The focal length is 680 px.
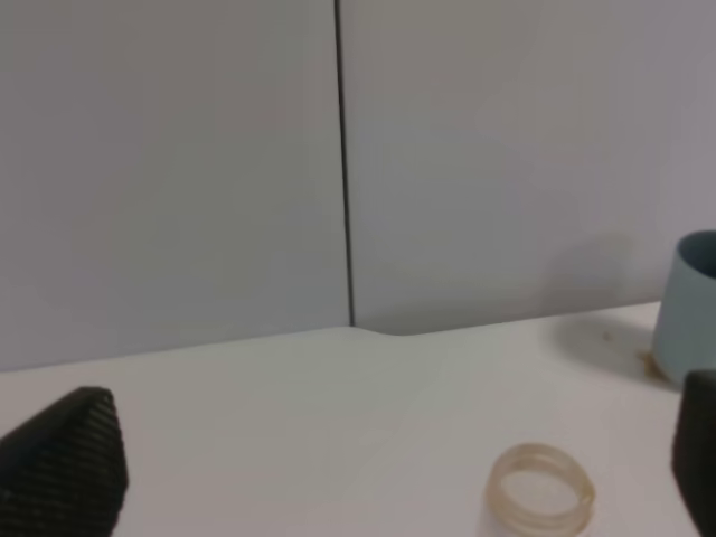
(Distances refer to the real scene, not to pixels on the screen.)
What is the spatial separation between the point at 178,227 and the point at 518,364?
0.869ft

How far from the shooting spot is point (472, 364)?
499 mm

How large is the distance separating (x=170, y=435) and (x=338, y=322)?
0.169m

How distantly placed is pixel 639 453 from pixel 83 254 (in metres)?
0.392

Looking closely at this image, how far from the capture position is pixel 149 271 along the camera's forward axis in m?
0.499

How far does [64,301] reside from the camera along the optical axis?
19.59 inches

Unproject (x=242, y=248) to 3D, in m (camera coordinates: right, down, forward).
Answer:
(-0.085, -0.011, 0.504)

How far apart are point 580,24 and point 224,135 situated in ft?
0.823

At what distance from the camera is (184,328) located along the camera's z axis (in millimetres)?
529

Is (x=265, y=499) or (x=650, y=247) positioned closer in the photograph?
(x=265, y=499)

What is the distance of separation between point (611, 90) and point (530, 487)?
0.932 ft

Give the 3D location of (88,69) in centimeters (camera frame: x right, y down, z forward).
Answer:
(-16.3, -11.8, 41.9)

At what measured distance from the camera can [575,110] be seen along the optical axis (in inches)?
19.56

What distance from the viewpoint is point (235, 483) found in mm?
401

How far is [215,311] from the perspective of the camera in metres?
0.527

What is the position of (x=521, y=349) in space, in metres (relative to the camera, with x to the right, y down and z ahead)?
(0.125, 0.065, 0.514)

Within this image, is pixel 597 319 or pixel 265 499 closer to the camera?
pixel 265 499

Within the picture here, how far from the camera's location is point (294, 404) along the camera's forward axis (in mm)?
461

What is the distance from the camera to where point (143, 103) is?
43.5 cm

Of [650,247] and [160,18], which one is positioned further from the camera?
[650,247]

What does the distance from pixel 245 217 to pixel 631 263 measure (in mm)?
328
